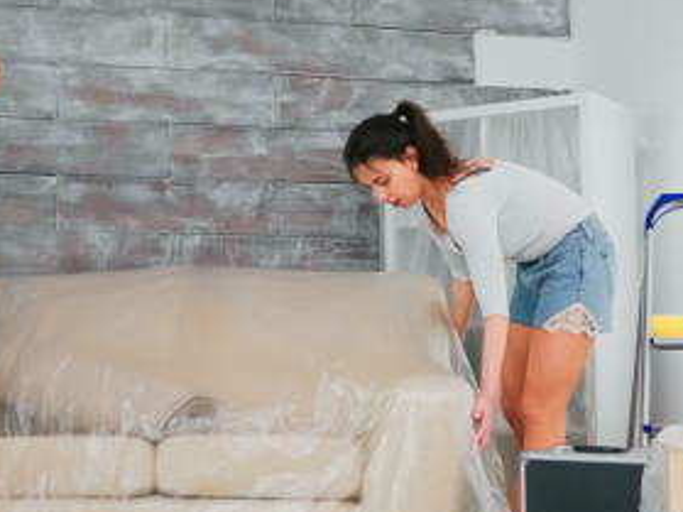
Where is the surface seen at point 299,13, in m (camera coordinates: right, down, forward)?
(-0.13, -0.75, 4.16)

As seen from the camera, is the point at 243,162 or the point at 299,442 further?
the point at 243,162

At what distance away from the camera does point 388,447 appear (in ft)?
9.14

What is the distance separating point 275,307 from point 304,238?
3.35 ft

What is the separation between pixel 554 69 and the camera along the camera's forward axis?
14.6 feet

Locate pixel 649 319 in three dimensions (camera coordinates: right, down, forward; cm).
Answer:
(72, 15, 317)

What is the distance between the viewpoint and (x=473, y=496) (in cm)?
279

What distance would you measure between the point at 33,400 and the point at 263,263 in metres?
1.28

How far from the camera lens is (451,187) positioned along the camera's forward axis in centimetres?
295

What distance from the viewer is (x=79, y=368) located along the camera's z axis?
2904mm

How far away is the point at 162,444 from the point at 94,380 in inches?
8.5

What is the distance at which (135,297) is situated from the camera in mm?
3078

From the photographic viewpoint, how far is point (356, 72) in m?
4.20

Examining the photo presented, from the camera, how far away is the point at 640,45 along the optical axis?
410cm

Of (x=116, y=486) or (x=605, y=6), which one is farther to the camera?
(x=605, y=6)

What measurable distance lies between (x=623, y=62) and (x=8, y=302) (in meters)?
2.09

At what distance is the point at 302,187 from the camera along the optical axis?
411 cm

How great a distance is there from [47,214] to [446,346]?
4.43ft

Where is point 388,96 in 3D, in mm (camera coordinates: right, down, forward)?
(143, -500, 4226)

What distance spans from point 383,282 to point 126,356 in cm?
68

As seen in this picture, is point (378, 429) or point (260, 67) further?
point (260, 67)
